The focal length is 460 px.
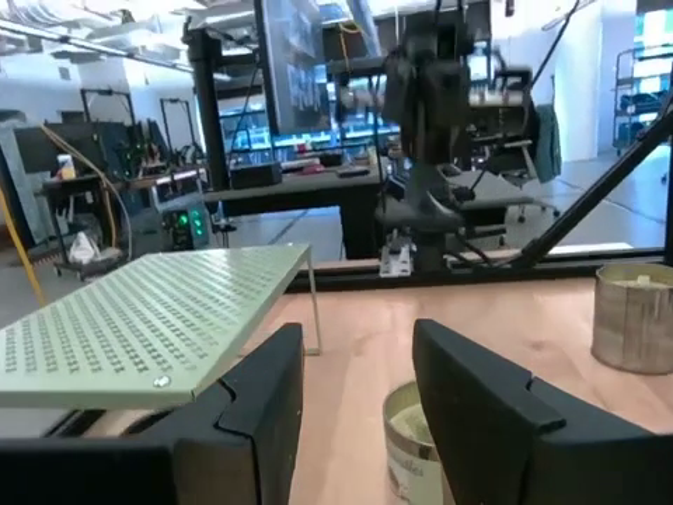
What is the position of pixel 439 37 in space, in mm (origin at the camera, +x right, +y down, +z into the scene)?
(102, -214, 457)

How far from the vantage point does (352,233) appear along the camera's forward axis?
1112 millimetres

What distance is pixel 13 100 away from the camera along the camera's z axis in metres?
4.651

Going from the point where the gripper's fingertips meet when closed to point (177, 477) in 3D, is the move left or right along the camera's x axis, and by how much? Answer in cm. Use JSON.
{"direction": "left", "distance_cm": 1.7}

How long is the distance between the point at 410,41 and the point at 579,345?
0.374 meters

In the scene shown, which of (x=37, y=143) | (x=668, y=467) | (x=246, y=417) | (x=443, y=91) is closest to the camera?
(x=668, y=467)

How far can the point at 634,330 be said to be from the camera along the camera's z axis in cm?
44.2

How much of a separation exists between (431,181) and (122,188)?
4493 mm

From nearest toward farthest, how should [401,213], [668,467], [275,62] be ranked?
[668,467] → [401,213] → [275,62]

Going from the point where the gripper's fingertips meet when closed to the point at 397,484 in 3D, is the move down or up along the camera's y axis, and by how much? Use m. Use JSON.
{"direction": "down", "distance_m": 0.112}

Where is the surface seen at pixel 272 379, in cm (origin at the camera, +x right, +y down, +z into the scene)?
(-1.0, 2.1, 7.3)

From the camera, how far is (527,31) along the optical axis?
428.0 centimetres

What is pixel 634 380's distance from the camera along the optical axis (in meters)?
0.436

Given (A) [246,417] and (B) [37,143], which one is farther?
(B) [37,143]

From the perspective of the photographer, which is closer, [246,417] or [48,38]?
[246,417]

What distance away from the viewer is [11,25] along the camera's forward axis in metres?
4.503

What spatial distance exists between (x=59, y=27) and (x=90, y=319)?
5.689m

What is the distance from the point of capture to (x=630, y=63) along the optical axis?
451.7 cm

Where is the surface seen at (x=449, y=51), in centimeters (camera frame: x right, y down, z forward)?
(11.2, -20.0, 45.8)

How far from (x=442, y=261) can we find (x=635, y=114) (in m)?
4.918

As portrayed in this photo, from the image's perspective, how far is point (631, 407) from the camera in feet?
1.305

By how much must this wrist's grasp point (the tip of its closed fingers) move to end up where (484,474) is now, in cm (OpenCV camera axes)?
(1.9, 1.5, -3.7)

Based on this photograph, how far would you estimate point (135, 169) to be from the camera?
468.4 cm

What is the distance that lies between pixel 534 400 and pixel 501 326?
0.543m

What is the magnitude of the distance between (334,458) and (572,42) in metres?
5.271

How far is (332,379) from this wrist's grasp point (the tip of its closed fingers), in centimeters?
40.0

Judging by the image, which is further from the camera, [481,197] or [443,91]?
[481,197]
